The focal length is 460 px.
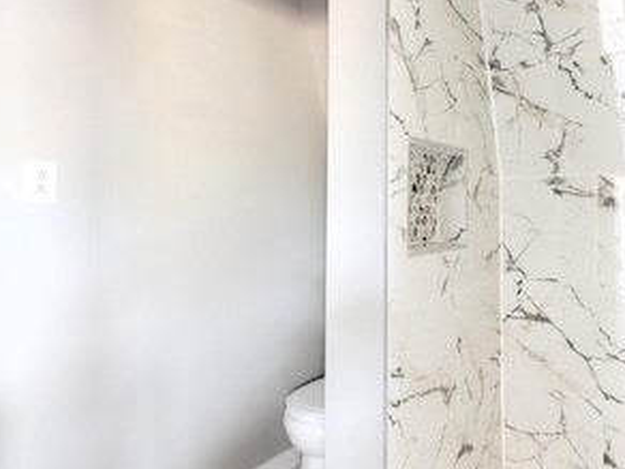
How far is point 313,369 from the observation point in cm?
246

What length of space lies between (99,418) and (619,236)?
74.7 inches

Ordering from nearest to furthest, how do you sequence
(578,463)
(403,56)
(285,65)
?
(403,56)
(578,463)
(285,65)

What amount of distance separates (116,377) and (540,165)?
67.3 inches

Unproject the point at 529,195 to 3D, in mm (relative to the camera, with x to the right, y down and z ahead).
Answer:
(874, -153, 1662)

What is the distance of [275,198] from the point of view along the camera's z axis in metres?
2.24

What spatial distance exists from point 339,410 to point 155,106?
1.26 metres

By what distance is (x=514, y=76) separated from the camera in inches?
62.8

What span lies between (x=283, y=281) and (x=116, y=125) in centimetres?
97

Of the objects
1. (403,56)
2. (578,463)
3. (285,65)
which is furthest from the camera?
(285,65)

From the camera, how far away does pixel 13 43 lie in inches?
61.6

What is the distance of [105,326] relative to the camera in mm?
1794

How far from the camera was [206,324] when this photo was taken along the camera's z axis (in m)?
2.03

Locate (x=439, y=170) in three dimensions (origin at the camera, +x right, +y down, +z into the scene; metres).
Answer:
(0.49, -0.24, 1.62)

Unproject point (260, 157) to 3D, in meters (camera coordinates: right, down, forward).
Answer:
(-0.19, -0.36, 2.17)

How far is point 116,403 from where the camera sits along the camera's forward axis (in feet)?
5.98

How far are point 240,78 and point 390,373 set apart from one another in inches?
55.4

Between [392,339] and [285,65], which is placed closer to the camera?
[392,339]

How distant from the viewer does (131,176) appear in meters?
1.81

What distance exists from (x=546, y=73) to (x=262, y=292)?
1526mm

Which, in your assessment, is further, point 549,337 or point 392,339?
point 549,337

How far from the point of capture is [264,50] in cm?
213
